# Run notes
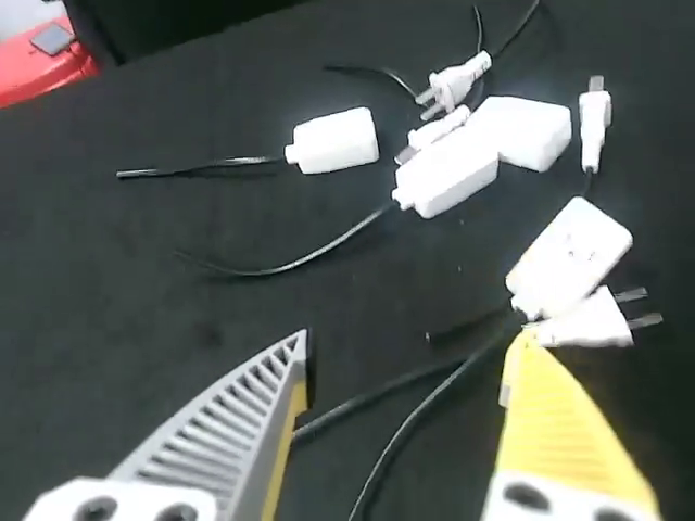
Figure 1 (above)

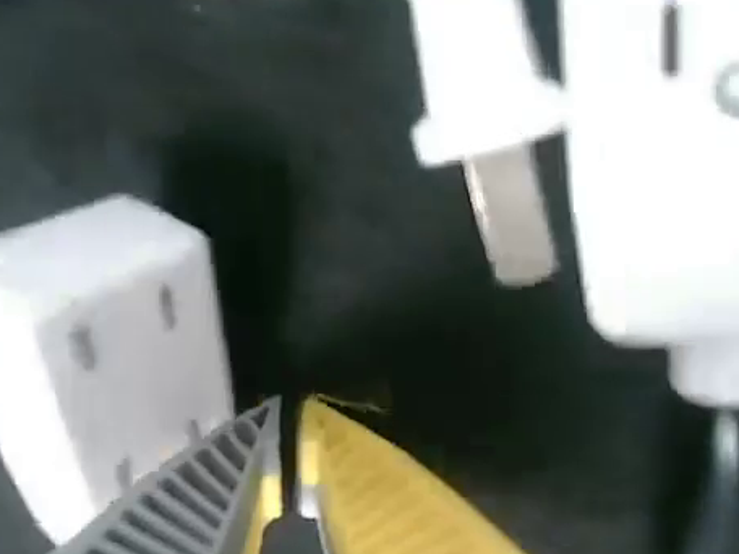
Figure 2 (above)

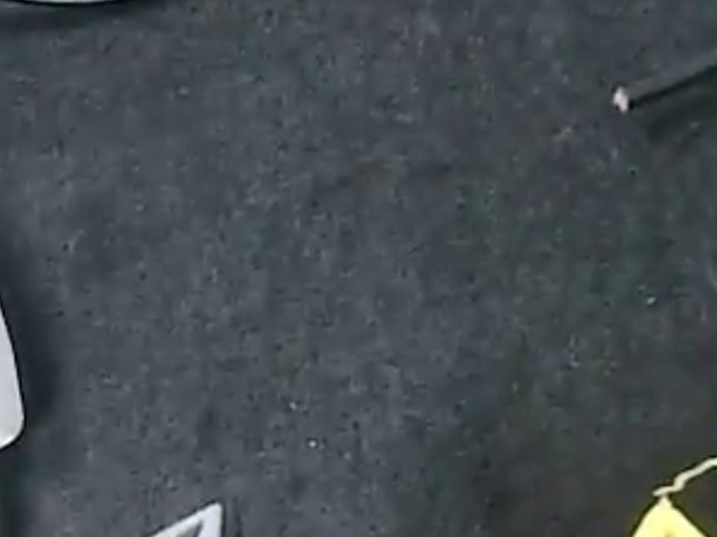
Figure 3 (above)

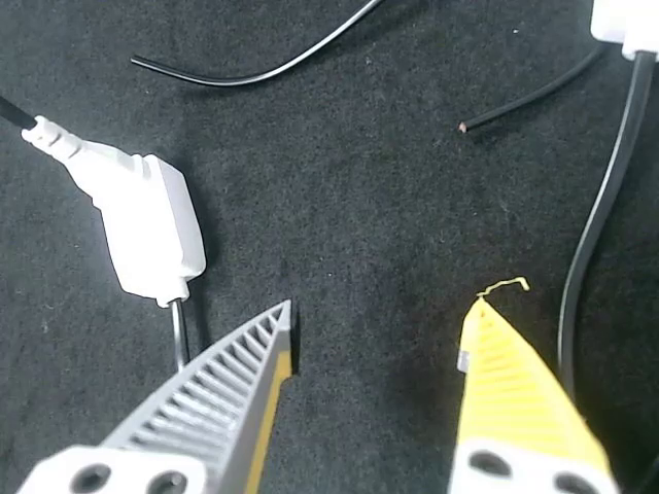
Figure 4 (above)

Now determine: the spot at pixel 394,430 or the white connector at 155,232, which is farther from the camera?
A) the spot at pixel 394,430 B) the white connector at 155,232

B

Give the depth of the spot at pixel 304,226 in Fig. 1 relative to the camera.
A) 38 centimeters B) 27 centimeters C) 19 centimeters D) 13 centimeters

B

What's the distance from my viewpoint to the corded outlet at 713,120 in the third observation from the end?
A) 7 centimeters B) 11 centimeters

A

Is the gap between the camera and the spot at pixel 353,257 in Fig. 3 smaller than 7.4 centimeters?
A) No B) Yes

A

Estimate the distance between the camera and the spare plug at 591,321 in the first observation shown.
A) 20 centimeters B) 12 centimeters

A

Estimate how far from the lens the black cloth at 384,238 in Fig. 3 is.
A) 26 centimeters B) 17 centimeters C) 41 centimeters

B

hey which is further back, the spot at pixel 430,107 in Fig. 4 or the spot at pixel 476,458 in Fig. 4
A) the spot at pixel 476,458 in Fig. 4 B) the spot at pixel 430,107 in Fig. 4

B

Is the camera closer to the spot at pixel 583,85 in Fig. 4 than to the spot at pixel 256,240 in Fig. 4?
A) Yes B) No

A

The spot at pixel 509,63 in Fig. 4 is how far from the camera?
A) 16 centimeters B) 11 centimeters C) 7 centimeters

A

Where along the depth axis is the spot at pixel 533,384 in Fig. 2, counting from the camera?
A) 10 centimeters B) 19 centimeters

A

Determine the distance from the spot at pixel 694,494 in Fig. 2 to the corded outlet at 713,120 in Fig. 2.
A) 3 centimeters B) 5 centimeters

B

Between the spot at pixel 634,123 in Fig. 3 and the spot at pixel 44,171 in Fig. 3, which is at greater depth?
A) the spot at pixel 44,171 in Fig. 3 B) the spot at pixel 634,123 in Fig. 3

A

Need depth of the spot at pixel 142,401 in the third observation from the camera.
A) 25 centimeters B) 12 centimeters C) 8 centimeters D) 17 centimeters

D

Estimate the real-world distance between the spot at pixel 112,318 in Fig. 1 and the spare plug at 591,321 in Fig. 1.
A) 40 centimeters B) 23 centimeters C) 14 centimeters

B

